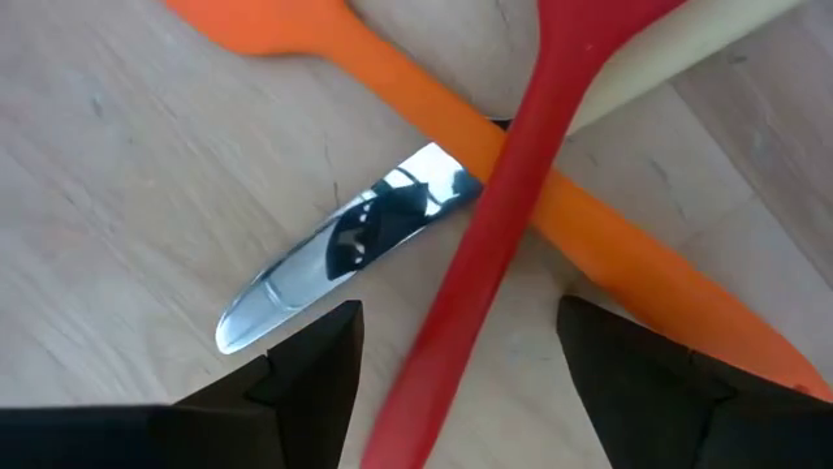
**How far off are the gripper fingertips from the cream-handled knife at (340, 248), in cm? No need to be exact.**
Distance from the claw tips to the cream-handled knife at (340, 248) is estimated at 3 cm.

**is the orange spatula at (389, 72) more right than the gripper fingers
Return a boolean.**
false

